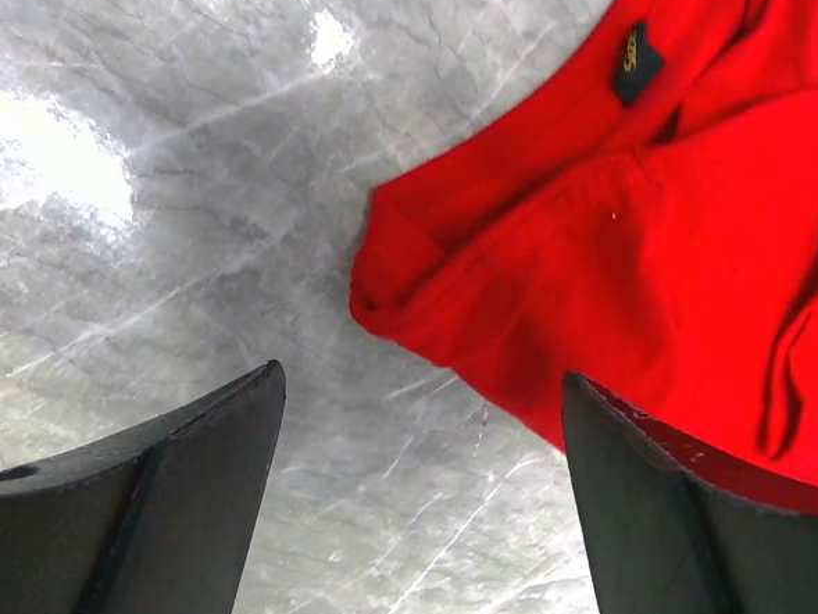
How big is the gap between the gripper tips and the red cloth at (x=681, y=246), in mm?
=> 91 millimetres
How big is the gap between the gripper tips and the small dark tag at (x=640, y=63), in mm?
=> 107 millimetres
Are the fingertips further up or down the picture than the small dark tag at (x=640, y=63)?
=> down
